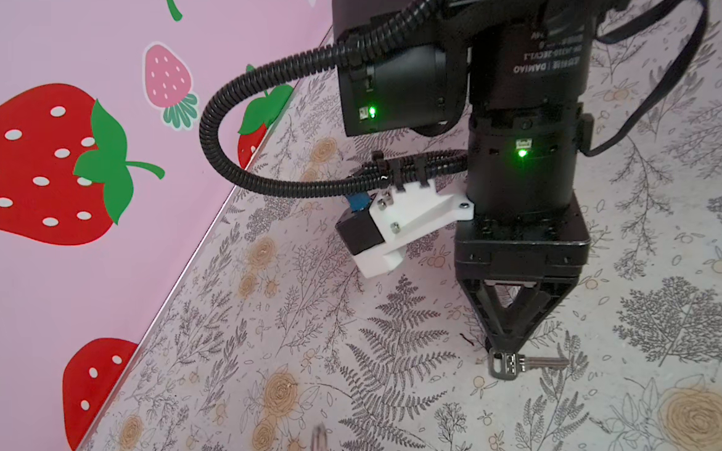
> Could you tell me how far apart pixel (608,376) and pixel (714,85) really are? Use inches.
~9.3 in
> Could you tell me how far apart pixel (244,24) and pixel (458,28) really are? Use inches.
~18.9 in
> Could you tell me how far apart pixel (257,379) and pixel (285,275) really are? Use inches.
~4.5 in
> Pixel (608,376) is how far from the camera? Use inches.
~11.7 in
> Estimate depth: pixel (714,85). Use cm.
~37.4 cm
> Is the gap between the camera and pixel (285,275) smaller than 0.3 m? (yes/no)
no
